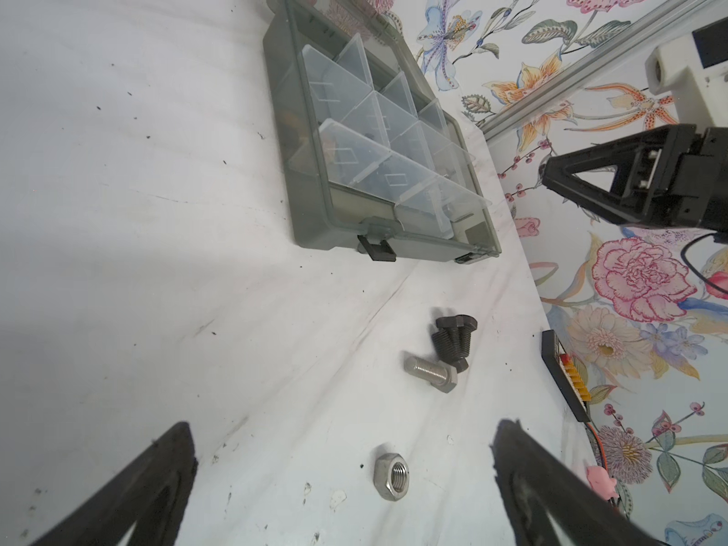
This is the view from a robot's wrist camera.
### farther from camera: point column 49, row 48 than point column 473, row 440? Answer yes or no.
No

### So how far away from us is point column 201, row 151 in this picture?
19.3 centimetres

### For this image, is point column 433, row 376 less than 69 centimetres away from the camera? Answer yes or no.
Yes

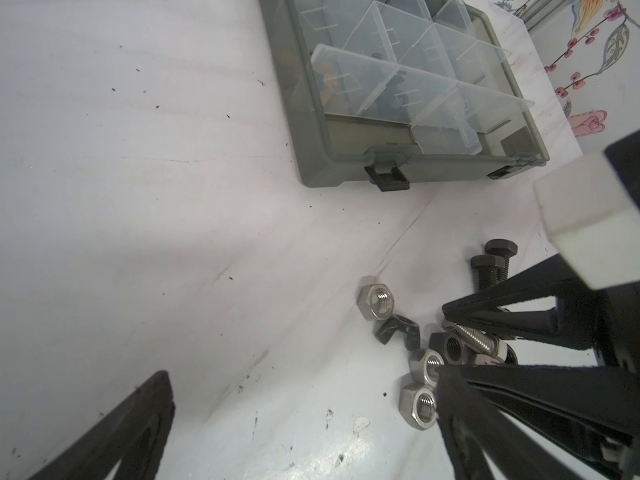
### farther from camera: point column 590, row 308 than point column 357, row 409? Answer yes or no.
No

### So how far away from us is point column 434, row 186 in this picture?
28.3 centimetres

### For this image, is point column 366, row 367 less than 10 centimetres away from the camera? Answer yes or no.
No

